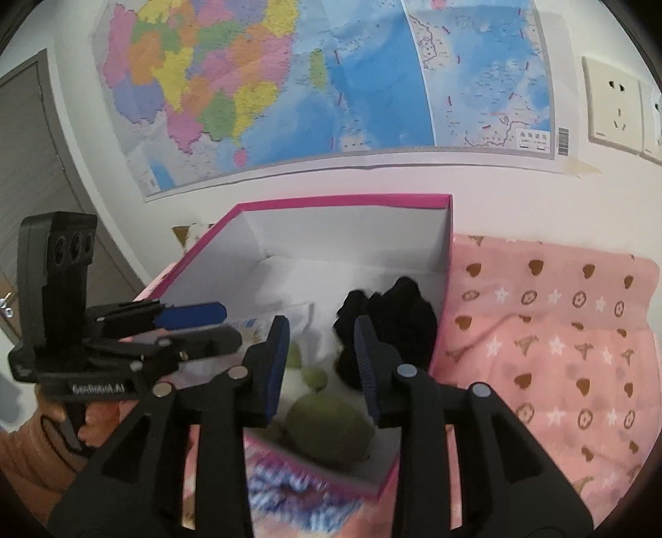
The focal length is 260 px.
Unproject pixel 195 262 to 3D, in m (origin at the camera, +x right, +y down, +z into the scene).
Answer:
(-0.163, 0.002, 0.300)

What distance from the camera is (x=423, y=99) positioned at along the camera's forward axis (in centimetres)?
19.0

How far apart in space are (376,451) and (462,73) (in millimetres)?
327

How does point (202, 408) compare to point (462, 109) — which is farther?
point (462, 109)

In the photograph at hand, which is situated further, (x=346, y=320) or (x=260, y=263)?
(x=260, y=263)

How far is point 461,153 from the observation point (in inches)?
7.91

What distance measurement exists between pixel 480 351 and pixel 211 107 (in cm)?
45.5

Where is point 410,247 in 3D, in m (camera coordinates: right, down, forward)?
(0.093, -0.015, 0.257)

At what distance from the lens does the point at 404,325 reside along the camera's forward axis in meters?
0.198

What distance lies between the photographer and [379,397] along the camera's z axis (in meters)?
0.068

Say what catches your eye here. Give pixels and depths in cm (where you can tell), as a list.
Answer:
- box (343, 201): 26.6 cm
- scrunchie (389, 326): 19.9 cm
- wall socket (616, 108)

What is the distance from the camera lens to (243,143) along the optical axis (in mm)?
325

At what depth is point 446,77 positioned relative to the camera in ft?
0.536

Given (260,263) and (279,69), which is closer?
(279,69)

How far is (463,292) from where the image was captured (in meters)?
0.246

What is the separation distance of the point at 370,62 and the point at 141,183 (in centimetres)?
66.2

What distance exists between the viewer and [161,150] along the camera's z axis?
0.425 metres

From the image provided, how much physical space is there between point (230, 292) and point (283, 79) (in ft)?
0.963
